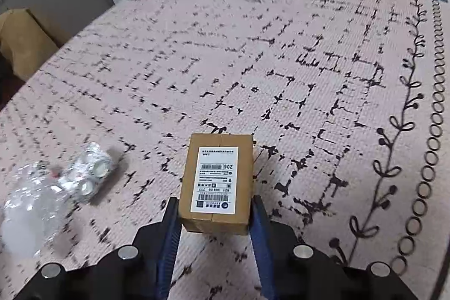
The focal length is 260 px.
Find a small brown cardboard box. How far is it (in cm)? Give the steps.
Location: (218, 183)
Endpoints: (214, 234), (218, 134)
Span in pixels = sqrt((218 - 214)^2 + (234 - 134)^2) = 100 px
Real span ≈ 5.3 cm
Distance = focal length * real span / span in pixels = 260 * 5.3 / 100 = 13.8 cm
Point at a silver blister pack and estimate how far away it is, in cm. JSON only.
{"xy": [89, 169], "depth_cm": 17.3}
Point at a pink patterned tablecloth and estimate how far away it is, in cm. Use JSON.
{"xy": [299, 56], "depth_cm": 21.3}
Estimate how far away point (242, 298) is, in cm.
11.3
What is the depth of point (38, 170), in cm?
17.8
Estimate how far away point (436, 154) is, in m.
0.12
